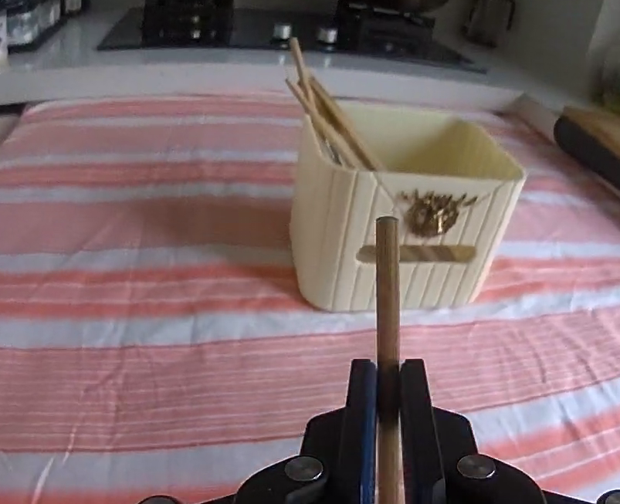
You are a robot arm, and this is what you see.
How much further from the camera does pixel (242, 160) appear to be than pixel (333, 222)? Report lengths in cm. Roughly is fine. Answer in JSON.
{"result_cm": 22}
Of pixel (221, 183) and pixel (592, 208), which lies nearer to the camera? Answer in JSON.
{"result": "pixel (221, 183)"}
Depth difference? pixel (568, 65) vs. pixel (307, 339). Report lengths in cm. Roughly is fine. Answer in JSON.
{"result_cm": 60}
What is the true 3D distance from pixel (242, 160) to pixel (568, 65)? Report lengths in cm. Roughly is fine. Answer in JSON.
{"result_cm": 86}
